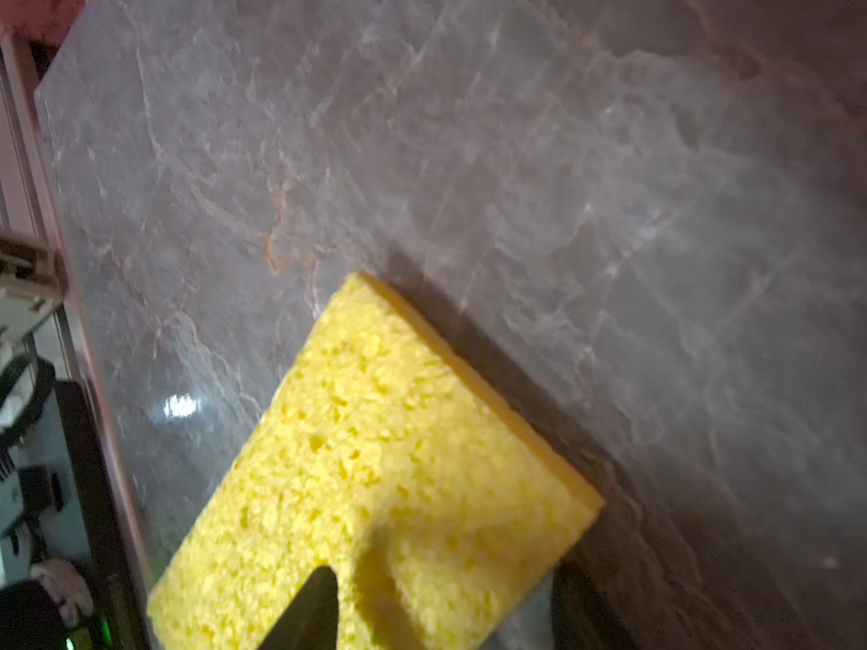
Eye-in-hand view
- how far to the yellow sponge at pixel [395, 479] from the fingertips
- ~24 mm
